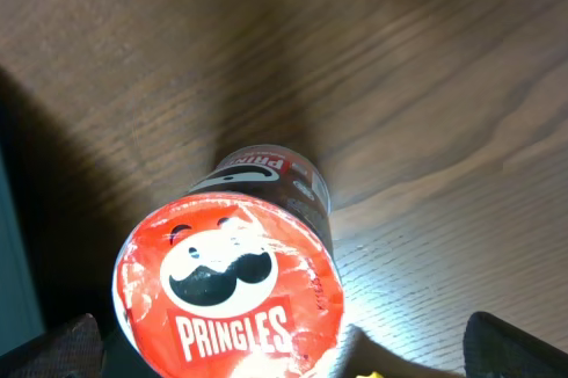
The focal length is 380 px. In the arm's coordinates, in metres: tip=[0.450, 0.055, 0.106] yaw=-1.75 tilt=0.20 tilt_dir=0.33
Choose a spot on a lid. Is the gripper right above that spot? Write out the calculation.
Lid: pixel (227, 289)
Going straight down, the gripper lands at: (281, 312)
Error right in the image: about -0.016 m
Error up in the image: about 0.006 m
Image right, in the arm's axes = (cos(yaw), sin(yaw)) = (cos(-1.75), sin(-1.75)) = (-0.178, -0.984)
Image up, in the arm's axes = (-sin(yaw), cos(yaw)) = (0.984, -0.178)
Move = error right * image right + error up * image up = -0.016 * (-0.178, -0.984) + 0.006 * (0.984, -0.178) = (0.009, 0.015) m
New position = tip + move = (0.450, 0.055) + (0.009, 0.015) = (0.459, 0.070) m
Length of the move = sqrt(0.009^2 + 0.015^2) = 0.017 m
Lined up (within 0.02 m)? 0.017 < 0.02, so yes
